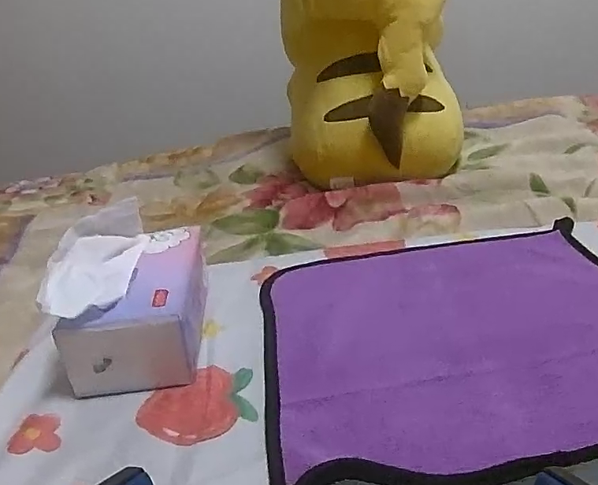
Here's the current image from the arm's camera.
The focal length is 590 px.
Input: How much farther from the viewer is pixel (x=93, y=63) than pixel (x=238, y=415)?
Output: approx. 127.9 cm
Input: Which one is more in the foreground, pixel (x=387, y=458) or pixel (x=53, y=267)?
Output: pixel (x=387, y=458)
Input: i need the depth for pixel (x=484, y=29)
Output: approx. 169.1 cm
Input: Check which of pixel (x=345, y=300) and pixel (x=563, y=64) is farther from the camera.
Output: pixel (x=563, y=64)
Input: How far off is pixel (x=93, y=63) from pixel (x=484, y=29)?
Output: approx. 118.3 cm
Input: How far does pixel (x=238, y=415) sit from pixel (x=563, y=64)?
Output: approx. 180.6 cm
